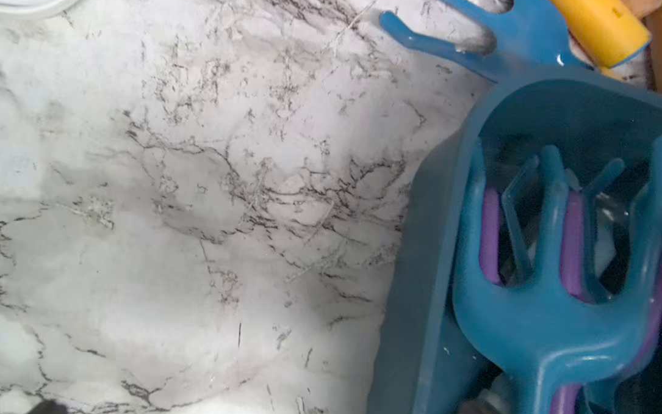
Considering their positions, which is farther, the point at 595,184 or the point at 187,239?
the point at 595,184

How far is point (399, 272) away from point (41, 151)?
7.02 inches

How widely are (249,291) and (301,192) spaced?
52mm

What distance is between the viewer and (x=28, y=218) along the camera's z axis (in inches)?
6.55

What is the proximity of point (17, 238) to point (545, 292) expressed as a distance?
0.23 metres

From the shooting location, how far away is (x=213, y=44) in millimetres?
201

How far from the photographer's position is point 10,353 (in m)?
0.16

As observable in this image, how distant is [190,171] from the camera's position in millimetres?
191

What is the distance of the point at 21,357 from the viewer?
16.1cm

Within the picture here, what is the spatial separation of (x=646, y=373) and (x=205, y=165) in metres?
0.24

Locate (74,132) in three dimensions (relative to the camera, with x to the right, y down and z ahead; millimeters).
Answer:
(-123, -33, 176)

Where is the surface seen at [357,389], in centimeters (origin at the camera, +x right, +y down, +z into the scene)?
(1.1, 8.1, 20.5)

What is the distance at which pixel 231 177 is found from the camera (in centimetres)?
19.7

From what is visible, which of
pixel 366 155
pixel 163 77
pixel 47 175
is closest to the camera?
pixel 47 175

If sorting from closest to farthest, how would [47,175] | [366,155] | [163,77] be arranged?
1. [47,175]
2. [163,77]
3. [366,155]

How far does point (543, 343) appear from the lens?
0.19 metres

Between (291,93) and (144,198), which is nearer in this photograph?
(144,198)

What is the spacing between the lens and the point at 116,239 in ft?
0.58

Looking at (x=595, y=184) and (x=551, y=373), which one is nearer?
(x=551, y=373)

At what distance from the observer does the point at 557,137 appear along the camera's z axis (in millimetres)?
222

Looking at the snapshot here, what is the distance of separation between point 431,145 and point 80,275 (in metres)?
0.19

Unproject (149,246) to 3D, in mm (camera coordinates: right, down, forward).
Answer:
(-86, 18, 182)
